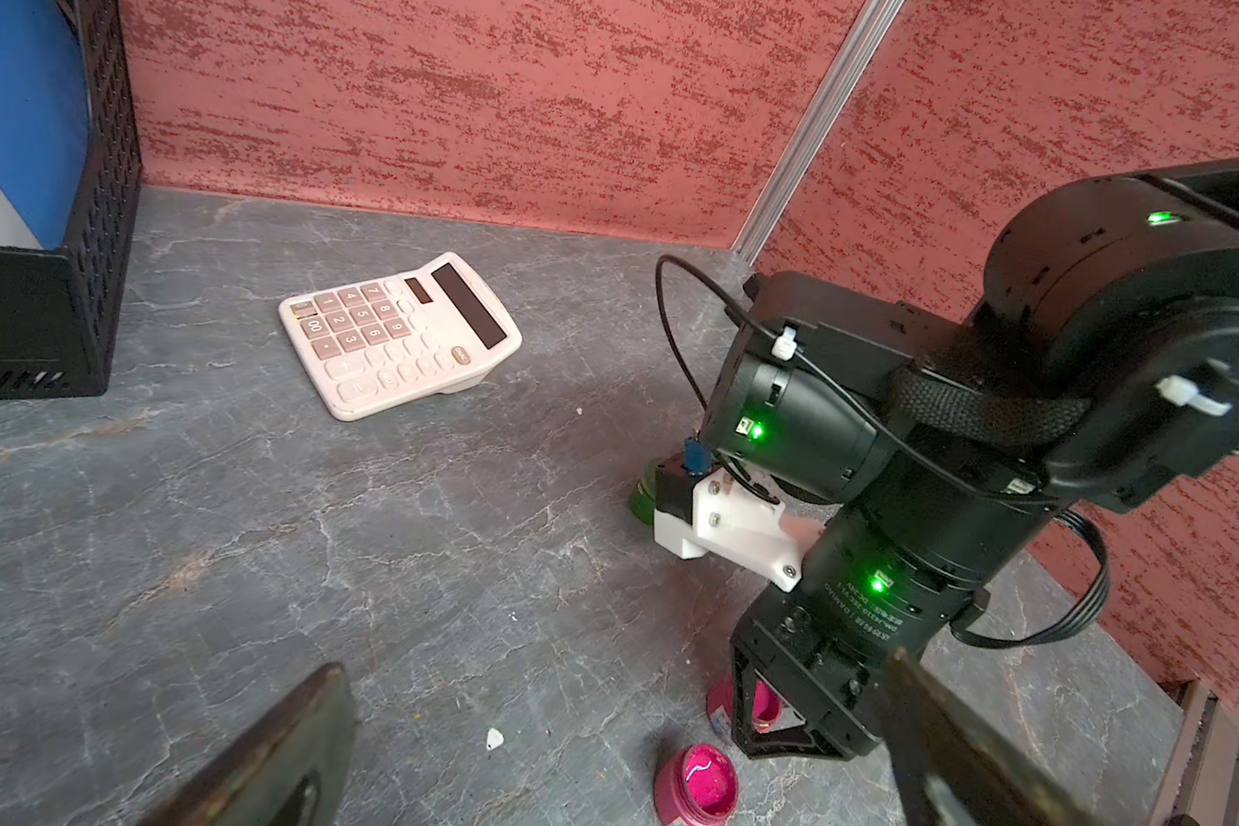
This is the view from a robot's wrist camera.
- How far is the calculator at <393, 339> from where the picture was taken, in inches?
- 16 in.
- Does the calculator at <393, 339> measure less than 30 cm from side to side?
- Yep.
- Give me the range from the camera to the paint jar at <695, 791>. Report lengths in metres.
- 0.26 m.
